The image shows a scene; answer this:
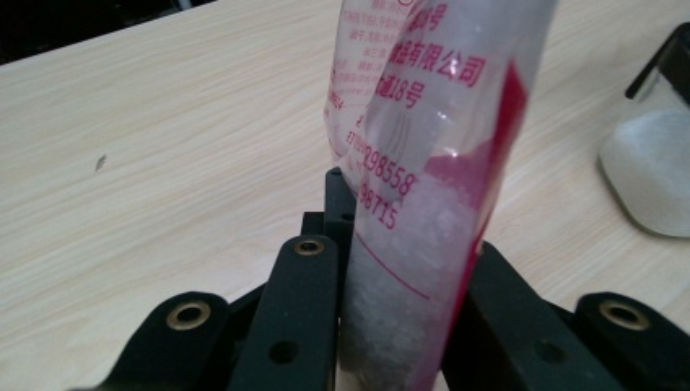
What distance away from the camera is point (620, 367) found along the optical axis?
5.4 cm

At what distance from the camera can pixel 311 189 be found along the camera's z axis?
9.00 inches

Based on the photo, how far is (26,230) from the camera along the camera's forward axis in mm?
223

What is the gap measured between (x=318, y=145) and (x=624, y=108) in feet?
0.747

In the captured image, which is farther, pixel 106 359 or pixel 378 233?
pixel 106 359

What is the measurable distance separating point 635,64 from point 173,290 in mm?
386

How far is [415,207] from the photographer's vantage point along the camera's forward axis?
2.23 inches

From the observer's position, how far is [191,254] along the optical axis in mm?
204

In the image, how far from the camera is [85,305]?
18.9cm

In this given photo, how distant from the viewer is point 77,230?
8.68 inches

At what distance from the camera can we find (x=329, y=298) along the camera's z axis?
6.3 cm

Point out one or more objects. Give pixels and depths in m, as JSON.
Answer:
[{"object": "bag", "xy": [423, 163], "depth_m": 0.055}, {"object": "jar", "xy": [650, 163], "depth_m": 0.181}]

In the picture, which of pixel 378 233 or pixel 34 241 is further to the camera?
pixel 34 241

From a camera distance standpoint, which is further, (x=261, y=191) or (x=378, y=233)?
(x=261, y=191)

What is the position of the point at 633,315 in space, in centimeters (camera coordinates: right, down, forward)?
(5.0, 2.1, 6.1)

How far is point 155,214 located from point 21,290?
78 millimetres

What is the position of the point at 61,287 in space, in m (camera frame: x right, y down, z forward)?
(-0.159, 0.051, 0.197)
